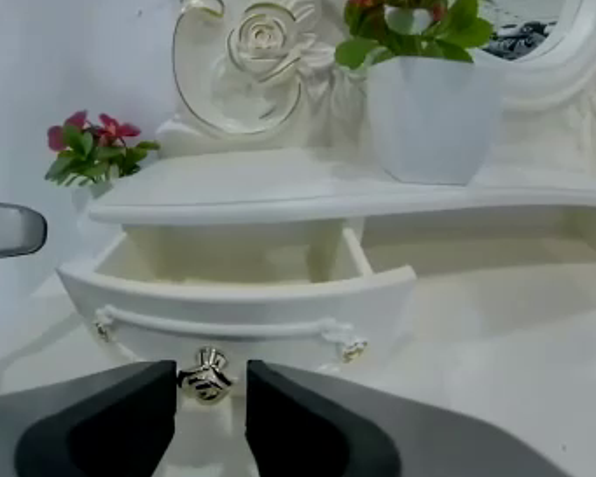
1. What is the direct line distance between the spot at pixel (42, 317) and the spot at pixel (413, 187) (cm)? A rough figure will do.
30cm
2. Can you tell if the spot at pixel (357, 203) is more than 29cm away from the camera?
No
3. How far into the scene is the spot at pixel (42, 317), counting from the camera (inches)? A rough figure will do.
6in
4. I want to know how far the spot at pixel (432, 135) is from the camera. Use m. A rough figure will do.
0.14m
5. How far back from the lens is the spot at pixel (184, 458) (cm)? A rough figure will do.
10cm
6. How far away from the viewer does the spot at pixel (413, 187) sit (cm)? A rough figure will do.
15cm
